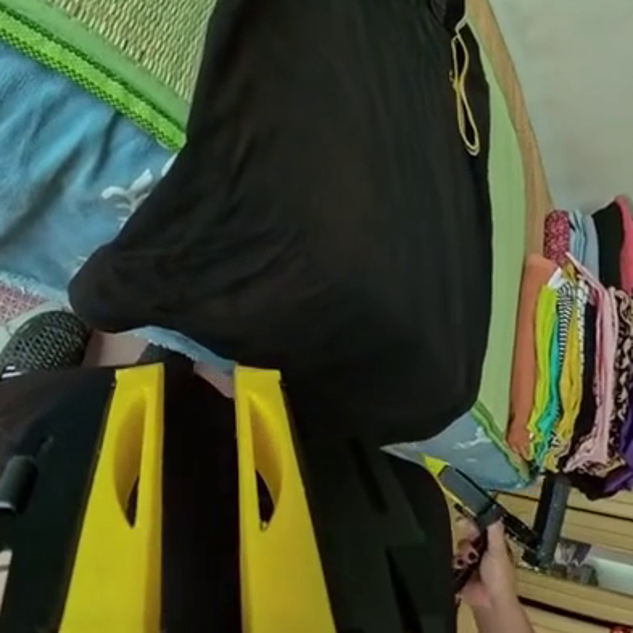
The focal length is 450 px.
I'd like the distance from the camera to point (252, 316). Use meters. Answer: 0.461 m.
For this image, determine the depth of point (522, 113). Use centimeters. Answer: 177.9 cm from the camera.
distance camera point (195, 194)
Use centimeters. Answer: 33.3 cm or so.
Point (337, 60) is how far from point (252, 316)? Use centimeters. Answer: 30.4 cm
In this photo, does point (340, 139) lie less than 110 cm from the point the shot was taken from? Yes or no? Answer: Yes
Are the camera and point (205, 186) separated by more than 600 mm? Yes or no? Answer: No
